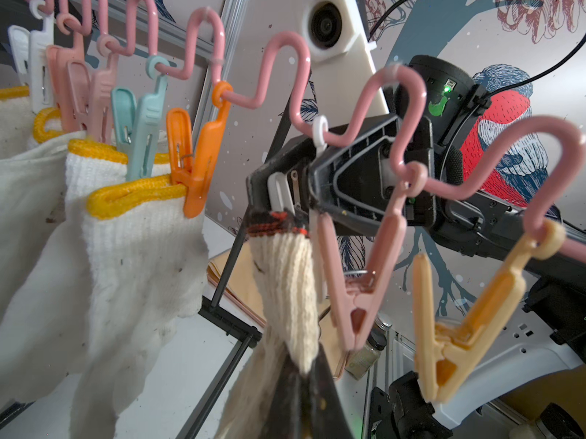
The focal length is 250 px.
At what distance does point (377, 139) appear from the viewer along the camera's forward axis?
0.396ft

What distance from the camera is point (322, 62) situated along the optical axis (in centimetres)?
15.8

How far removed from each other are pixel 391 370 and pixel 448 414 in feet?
0.87

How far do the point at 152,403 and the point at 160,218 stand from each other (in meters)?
0.35

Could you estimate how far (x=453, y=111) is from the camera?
8.05 inches

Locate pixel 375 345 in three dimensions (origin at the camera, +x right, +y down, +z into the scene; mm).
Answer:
(171, 243, 508)

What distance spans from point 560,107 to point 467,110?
485 millimetres

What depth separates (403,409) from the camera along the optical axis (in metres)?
0.39

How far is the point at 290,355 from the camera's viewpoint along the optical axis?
6.9cm

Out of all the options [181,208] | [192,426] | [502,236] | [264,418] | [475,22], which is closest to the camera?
[264,418]

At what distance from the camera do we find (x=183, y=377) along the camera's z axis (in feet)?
1.33

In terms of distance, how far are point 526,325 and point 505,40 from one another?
0.50 metres

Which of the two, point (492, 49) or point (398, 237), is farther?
point (492, 49)

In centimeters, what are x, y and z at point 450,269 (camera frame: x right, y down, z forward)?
(41.1, 12.2, 63.4)

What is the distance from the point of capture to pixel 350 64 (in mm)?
152

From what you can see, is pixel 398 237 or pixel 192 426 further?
pixel 192 426

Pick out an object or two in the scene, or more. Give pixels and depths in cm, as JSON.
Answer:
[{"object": "dark-cuffed glove", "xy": [288, 274], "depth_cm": 7.2}, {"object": "white clothespin", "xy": [277, 189], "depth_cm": 11.0}]

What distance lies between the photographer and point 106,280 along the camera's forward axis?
134mm
